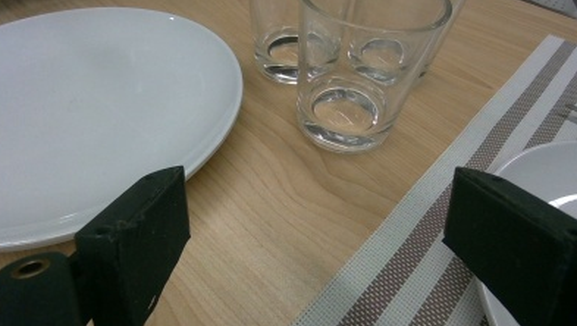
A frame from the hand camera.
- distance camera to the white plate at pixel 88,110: 20.8 cm.
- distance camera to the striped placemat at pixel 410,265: 15.7 cm.
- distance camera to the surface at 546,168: 18.4 cm.
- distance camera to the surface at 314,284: 14.9 cm.
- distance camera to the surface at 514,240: 7.1 cm.
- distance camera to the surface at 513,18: 32.8 cm.
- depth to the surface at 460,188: 8.7 cm.
